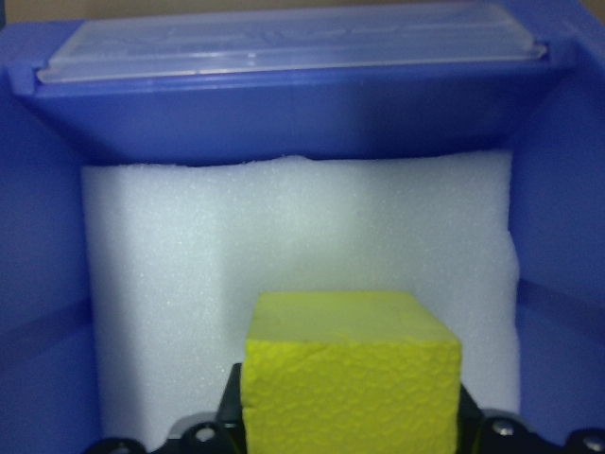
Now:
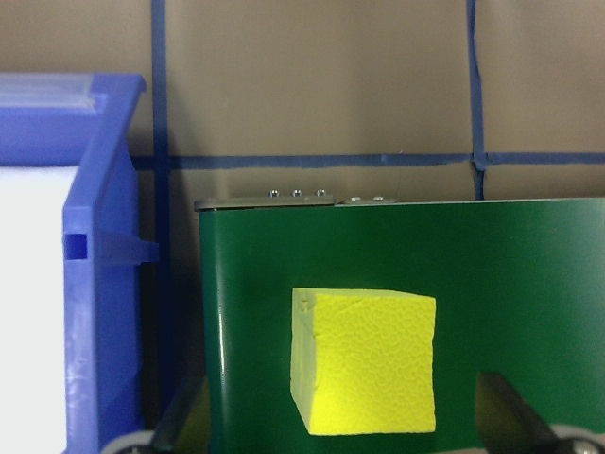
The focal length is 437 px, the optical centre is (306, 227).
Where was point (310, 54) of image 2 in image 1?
out of view
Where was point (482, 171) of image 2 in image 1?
out of view
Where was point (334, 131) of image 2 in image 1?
out of view
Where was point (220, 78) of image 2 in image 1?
out of view
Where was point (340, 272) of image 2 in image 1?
out of view
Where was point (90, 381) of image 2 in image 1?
out of view
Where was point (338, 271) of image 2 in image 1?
out of view
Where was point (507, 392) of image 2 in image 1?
on the gripper
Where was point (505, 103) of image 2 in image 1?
out of view
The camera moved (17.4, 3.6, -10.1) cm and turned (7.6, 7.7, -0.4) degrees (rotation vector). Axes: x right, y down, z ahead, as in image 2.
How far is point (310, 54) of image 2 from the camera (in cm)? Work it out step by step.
Match in image 1: out of view, so can't triangulate
Depth by eye ≈ 33.1 cm
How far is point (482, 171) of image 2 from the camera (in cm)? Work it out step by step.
Match in image 1: out of view, so can't triangulate
Depth by eye ≈ 34.6 cm
